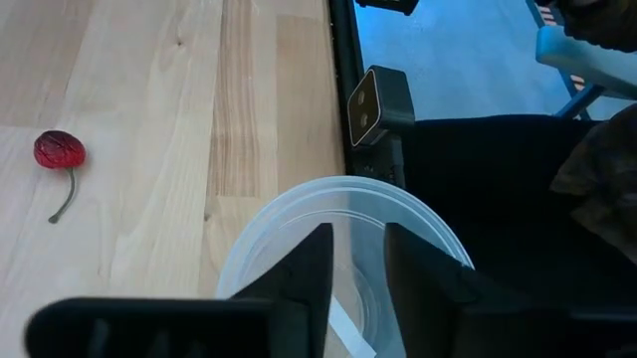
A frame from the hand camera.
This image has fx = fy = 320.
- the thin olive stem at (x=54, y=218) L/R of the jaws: Left.
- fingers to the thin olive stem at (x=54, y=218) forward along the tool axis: 6 cm.
